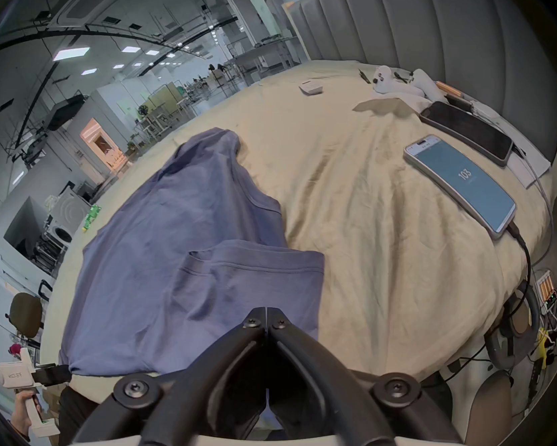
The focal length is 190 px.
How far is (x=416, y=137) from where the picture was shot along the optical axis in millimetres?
207

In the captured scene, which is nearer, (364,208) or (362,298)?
(362,298)

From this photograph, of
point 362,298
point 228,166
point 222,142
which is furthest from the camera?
point 222,142

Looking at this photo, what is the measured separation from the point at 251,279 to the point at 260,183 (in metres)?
0.144

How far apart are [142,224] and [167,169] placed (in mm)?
153

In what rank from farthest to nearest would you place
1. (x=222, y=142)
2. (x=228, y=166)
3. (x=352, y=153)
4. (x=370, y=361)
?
(x=222, y=142) → (x=228, y=166) → (x=352, y=153) → (x=370, y=361)

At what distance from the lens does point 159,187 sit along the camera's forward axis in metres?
0.402

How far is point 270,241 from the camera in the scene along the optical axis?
0.190 m

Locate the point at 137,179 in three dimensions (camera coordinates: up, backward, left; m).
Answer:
(0.172, -0.585, 0.540)

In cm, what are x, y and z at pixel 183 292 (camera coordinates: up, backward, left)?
(-7.7, -18.2, 10.4)

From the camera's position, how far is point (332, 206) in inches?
7.58

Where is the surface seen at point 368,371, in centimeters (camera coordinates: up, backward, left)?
(-10.2, -9.6, -6.5)

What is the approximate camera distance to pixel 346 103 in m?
0.325

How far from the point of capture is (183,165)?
0.401m

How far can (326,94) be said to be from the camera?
1.257 ft

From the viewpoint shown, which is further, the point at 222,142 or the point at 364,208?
the point at 222,142

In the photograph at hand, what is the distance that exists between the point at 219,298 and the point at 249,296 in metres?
0.032

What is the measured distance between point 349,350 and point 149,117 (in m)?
6.740

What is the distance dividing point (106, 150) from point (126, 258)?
25.796 feet

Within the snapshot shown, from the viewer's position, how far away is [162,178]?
0.409m

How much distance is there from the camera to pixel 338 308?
0.435ft

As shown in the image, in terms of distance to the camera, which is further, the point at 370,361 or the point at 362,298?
the point at 362,298

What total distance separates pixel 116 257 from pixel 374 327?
1.526 feet
